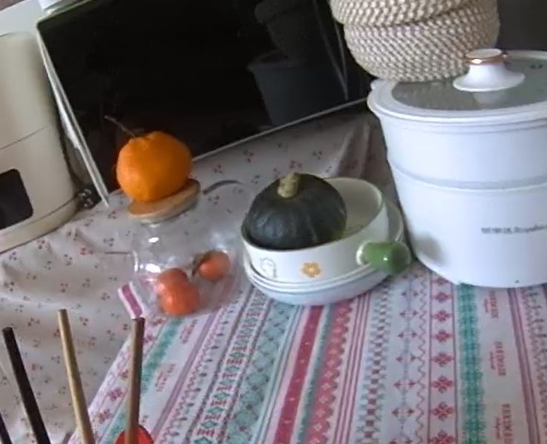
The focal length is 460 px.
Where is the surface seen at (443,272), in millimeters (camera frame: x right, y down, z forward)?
(170, 47, 525)

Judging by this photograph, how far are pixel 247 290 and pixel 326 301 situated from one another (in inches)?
4.46

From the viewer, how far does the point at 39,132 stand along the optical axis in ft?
2.380

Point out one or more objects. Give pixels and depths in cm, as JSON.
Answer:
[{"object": "white lidded pot", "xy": [498, 177], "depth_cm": 43.0}, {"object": "dark green squash", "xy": [296, 214], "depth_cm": 54.1}, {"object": "microwave", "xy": [202, 52], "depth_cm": 67.0}]

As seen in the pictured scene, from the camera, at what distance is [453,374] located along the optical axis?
1.387 feet

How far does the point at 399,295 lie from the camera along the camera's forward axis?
0.537 m

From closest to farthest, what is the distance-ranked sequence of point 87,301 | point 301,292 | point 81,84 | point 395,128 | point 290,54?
point 395,128 → point 301,292 → point 81,84 → point 290,54 → point 87,301

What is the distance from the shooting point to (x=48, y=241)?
0.733 meters

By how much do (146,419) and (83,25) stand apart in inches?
18.11

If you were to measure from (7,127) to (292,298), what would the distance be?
46.1 cm

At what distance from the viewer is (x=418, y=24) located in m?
0.485

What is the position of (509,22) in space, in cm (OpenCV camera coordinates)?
(36.0, -32.4, 75.6)

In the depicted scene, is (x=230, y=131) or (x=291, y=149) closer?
(x=230, y=131)

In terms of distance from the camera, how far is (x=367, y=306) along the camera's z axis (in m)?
0.536

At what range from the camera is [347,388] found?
445mm

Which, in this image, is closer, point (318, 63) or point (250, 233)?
point (250, 233)

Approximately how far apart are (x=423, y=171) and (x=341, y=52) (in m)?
0.314

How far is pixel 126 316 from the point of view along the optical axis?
0.795 metres
